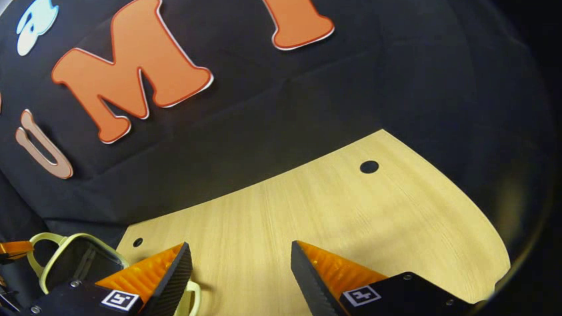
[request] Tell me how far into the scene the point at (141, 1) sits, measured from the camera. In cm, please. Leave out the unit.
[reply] 26.1
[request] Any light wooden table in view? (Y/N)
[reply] Y
